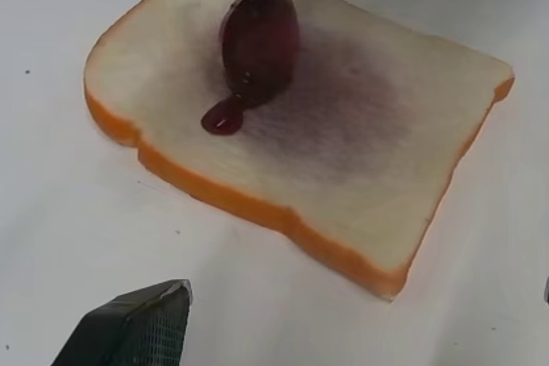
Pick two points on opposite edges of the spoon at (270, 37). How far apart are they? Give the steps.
Real size ≈ 2.6 cm
Edges: (222, 27), (299, 43)
Size in pixels = √((299 - 222)² + (43 - 27)²) = 79 px
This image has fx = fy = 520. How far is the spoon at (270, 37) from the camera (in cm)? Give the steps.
Distance from the camera = focal length · real size / size in pixels = 520 · 2.6 / 79 = 17.1 cm
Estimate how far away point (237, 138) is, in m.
0.166
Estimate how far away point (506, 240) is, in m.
0.166
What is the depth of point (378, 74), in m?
0.185
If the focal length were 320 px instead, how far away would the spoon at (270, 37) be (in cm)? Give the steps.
Distance from the camera = focal length · real size / size in pixels = 320 · 2.6 / 79 = 10.5 cm
